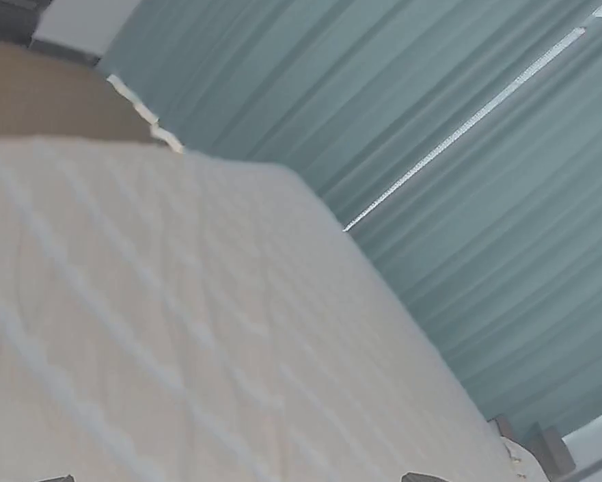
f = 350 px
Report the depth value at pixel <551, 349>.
153.9 centimeters.
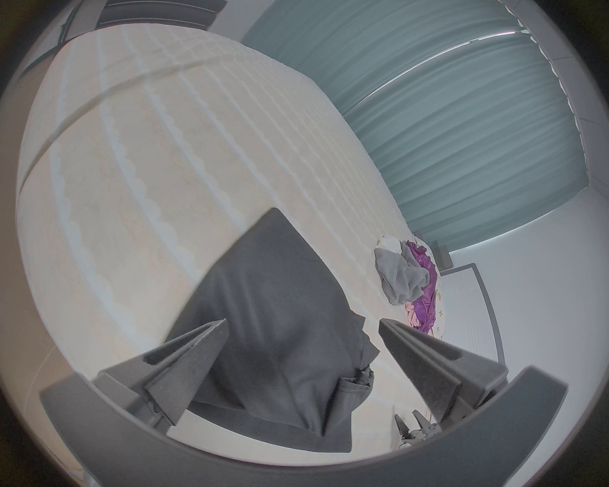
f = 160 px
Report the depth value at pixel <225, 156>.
20.2 centimeters.
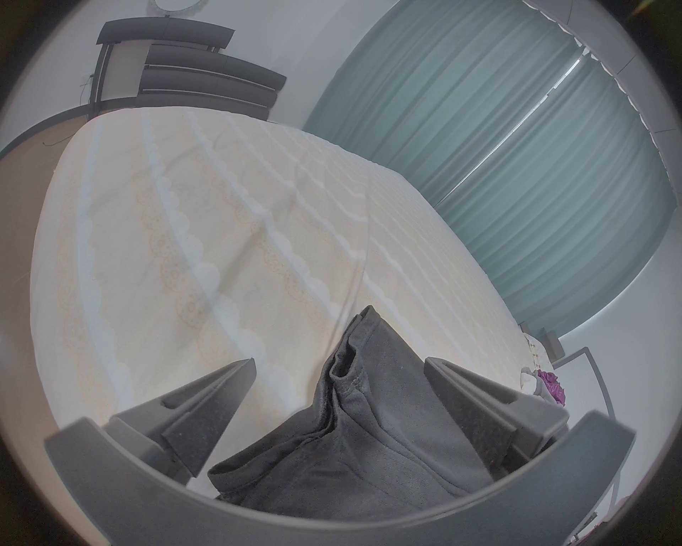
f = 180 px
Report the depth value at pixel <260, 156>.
23.7 centimeters.
